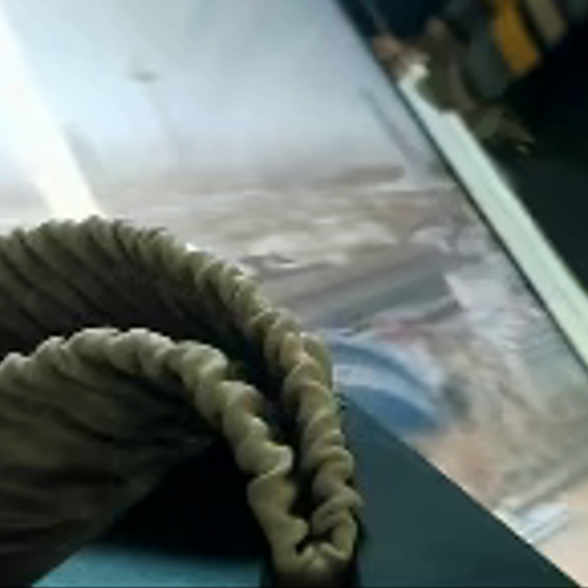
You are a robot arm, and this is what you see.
**Let me know the depth of the spot at 54,75.
Options: 285.0cm | 66.4cm | 590.2cm | 137.6cm**
66.4cm

**As seen in the photo, which lies farther from the camera: the spot at 545,139 or the spot at 537,277?
Options: the spot at 537,277 | the spot at 545,139**
the spot at 545,139

**The spot at 338,338 closer than the spot at 289,119?
Options: Yes | No**
Yes

**What's the distance from my viewpoint to the spot at 322,281?
Options: 70.5cm | 34.2cm**
70.5cm

